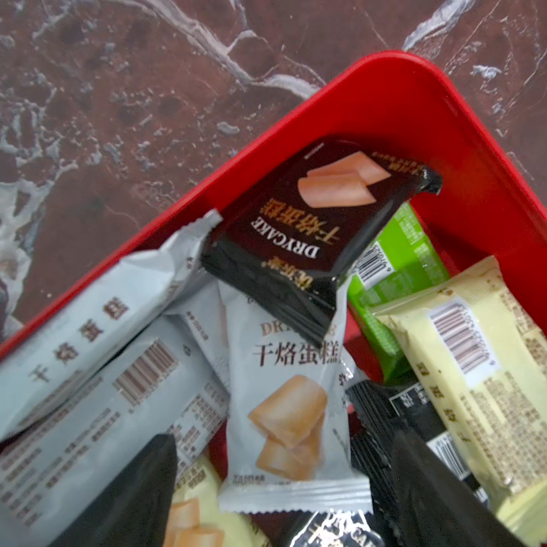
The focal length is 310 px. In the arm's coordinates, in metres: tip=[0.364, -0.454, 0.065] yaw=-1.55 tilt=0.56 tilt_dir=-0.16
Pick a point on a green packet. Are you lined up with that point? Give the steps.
Green packet: pixel (398, 266)
Spot straight below the gripper: (281, 436)
Offset right in the image: about 0.051 m
Offset up in the image: about 0.054 m
Image right, in the arm's axes = (cos(yaw), sin(yaw)) = (cos(-1.55), sin(-1.55)) = (0.021, -1.000)
Image up, in the arm's axes = (-sin(yaw), cos(yaw)) = (1.000, 0.021)
Move = offset right * image right + offset up * image up = 0.051 * (0.021, -1.000) + 0.054 * (1.000, 0.021) = (0.055, -0.050) m
New position = tip + move = (0.364, -0.454) + (0.055, -0.050) = (0.419, -0.504) m
Distance to move = sqrt(0.055^2 + (-0.050)^2) = 0.074 m
Lined up (within 0.02 m)? 0.074 >= 0.02, so no
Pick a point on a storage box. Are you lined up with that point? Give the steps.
Storage box: pixel (392, 105)
Spot straight below the gripper: (281, 436)
Offset right in the image: about 0.038 m
Offset up in the image: about 0.103 m
Image right, in the arm's axes = (cos(yaw), sin(yaw)) = (cos(-1.55), sin(-1.55)) = (0.021, -1.000)
Image up, in the arm's axes = (-sin(yaw), cos(yaw)) = (1.000, 0.021)
Move = offset right * image right + offset up * image up = 0.038 * (0.021, -1.000) + 0.103 * (1.000, 0.021) = (0.104, -0.036) m
New position = tip + move = (0.364, -0.454) + (0.104, -0.036) = (0.468, -0.490) m
Distance to move = sqrt(0.104^2 + (-0.036)^2) = 0.110 m
Lined up (within 0.02 m)? 0.110 >= 0.02, so no
